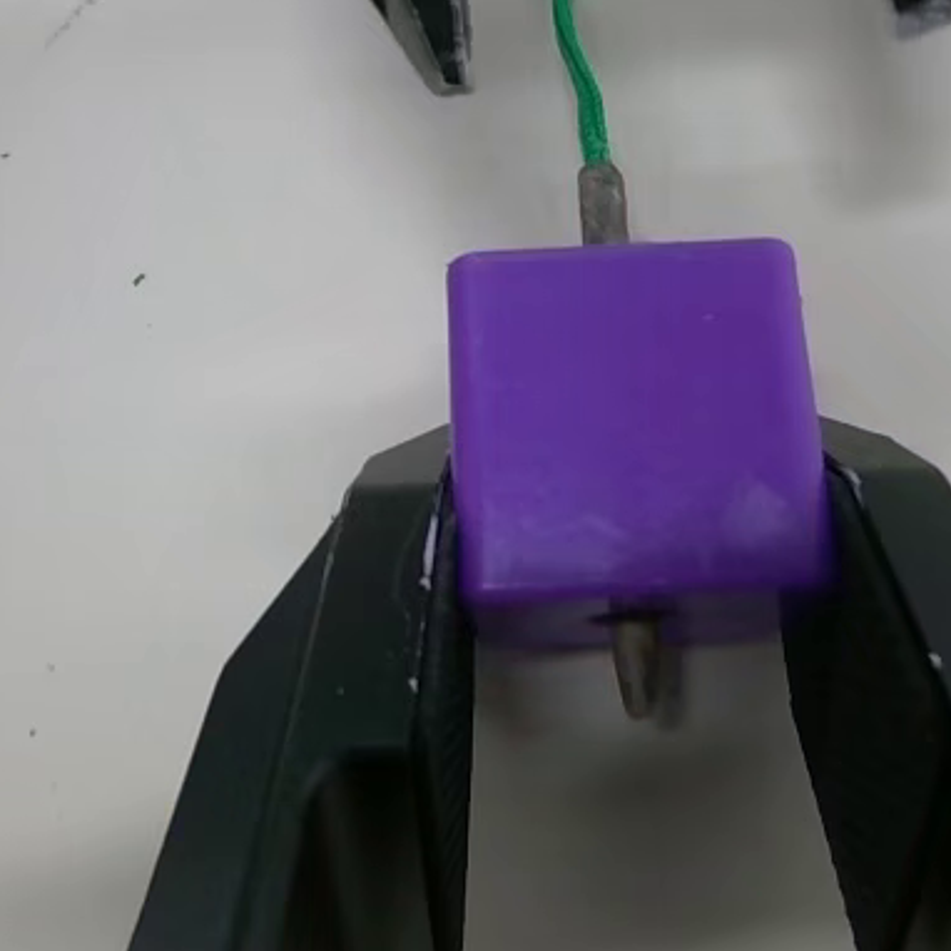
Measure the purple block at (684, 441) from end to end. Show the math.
True span ~ 2.8 cm
Opposite edges: (455, 453), (818, 435)
Apparent span = sqrt((818 - 455)**2 + (453 - 435)**2) = 363 px
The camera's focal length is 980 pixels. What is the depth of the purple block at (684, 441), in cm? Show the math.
Depth = focal length * true span / apparent span = 980 * 2.8 / 363 = 7.6 cm
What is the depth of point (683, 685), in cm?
8.9
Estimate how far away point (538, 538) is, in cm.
7.3
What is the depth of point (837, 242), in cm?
10.7
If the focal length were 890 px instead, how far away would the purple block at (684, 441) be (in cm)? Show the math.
Depth = focal length * true span / apparent span = 890 * 2.8 / 363 = 6.9 cm
